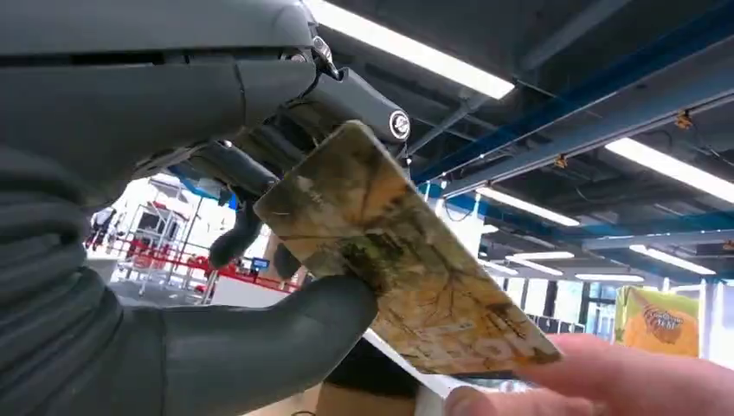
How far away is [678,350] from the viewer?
30.6 centimetres

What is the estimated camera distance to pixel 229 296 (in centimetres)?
136.1

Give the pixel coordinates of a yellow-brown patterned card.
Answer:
(394, 260)
